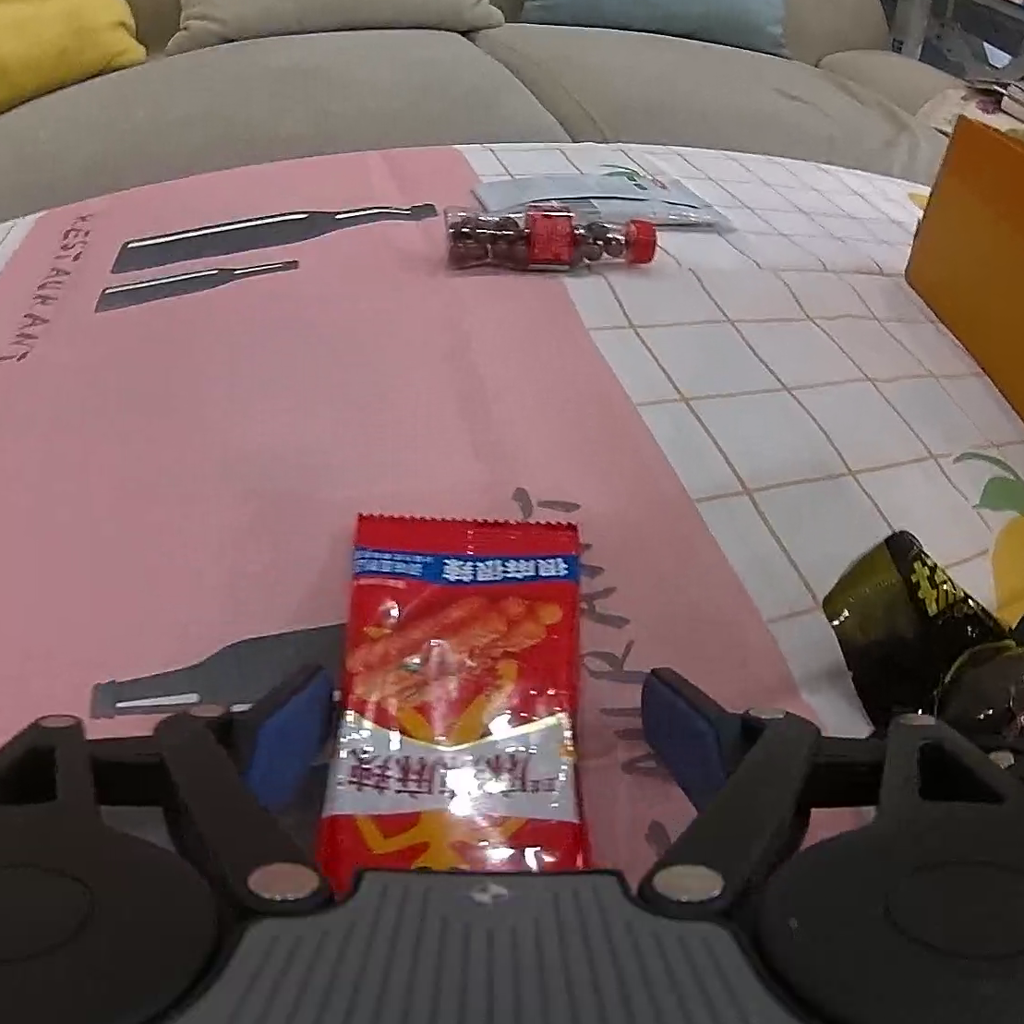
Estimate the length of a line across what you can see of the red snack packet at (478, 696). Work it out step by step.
Actual size ≈ 5.0 cm
Edges: (342, 701), (578, 694)
Size in pixels = √((578 - 342)² + (701 - 694)²) = 236 px
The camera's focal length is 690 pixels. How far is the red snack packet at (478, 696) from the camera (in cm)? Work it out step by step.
Distance = focal length · actual size / size in pixels = 690 · 5.0 / 236 = 14.6 cm
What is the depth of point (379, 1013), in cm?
4.4
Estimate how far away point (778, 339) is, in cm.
27.8
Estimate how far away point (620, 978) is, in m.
0.048
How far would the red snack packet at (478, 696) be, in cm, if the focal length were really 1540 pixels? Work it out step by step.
Distance = focal length · actual size / size in pixels = 1540 · 5.0 / 236 = 32.6 cm
